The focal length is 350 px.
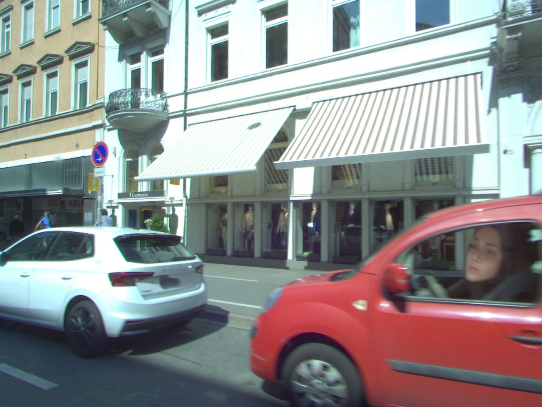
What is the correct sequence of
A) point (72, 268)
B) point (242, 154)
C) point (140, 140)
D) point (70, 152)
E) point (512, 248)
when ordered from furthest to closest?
point (70, 152)
point (140, 140)
point (242, 154)
point (72, 268)
point (512, 248)

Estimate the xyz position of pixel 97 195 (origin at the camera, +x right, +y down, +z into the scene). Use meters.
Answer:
(-7.88, -0.33, 15.86)

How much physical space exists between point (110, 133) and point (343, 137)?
11.5 meters

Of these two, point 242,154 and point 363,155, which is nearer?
point 363,155

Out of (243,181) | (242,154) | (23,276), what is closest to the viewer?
(23,276)

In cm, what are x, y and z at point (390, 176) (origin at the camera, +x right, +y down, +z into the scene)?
(332, -73, 968)

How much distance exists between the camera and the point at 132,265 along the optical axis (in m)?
3.99

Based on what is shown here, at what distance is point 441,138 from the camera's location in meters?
7.01

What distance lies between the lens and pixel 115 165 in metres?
15.4

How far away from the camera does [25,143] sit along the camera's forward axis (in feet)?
63.8

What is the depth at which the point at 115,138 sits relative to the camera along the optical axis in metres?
15.5

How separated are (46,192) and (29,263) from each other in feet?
44.5

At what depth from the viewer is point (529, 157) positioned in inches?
329

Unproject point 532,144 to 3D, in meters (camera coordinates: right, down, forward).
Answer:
(6.02, -1.30, 8.00)

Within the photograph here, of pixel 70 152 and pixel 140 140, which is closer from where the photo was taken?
pixel 140 140

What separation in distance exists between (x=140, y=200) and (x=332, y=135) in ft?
29.8

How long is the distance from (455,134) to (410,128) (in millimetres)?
1029

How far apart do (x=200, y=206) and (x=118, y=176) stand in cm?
481

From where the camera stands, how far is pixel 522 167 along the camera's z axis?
8024 millimetres

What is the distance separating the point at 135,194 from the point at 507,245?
13645 millimetres

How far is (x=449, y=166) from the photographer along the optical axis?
31.3ft

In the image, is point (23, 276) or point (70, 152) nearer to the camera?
point (23, 276)

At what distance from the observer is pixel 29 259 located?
471 cm
